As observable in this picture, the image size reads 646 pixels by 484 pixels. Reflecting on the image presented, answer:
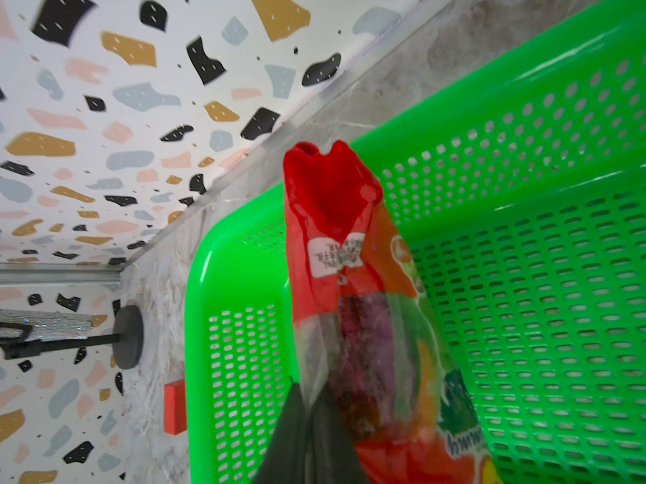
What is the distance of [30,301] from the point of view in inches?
19.16

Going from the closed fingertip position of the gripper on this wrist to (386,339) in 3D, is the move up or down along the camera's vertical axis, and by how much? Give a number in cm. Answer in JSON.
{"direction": "up", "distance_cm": 2.3}

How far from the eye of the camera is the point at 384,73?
0.26 metres

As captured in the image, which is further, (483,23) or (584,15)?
(483,23)

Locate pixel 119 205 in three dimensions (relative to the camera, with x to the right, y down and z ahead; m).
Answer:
(-0.329, -0.056, 0.423)

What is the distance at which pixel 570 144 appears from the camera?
0.15 meters

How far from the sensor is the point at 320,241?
9.1 centimetres

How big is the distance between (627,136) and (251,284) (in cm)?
26.6

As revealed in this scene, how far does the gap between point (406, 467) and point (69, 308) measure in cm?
70.7

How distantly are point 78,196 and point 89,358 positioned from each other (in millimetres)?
341

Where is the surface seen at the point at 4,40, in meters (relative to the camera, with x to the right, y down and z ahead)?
(-0.252, -0.149, 0.202)

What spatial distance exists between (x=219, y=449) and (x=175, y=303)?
0.963 ft

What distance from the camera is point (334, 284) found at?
0.286ft

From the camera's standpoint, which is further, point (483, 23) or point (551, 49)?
point (483, 23)

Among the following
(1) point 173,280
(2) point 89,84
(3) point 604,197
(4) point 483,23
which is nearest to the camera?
(3) point 604,197

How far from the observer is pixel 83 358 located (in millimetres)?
523

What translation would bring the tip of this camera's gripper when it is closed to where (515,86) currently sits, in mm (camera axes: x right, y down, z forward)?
(86, -113, 25)

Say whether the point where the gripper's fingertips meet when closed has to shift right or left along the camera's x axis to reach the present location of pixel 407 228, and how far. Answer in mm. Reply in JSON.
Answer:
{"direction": "right", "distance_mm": 67}

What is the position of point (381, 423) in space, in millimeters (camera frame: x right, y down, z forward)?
(16, 46, 76)

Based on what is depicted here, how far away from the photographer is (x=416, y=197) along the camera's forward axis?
18.0 centimetres

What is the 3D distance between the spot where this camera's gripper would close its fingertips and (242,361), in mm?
175

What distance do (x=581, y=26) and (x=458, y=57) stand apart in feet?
0.43

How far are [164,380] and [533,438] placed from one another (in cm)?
49.2

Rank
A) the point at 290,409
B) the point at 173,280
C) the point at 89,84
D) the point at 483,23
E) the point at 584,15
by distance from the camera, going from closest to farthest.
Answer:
the point at 290,409 → the point at 584,15 → the point at 483,23 → the point at 89,84 → the point at 173,280

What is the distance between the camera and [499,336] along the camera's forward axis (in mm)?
183

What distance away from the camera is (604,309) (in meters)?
0.16

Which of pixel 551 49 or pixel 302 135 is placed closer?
pixel 551 49
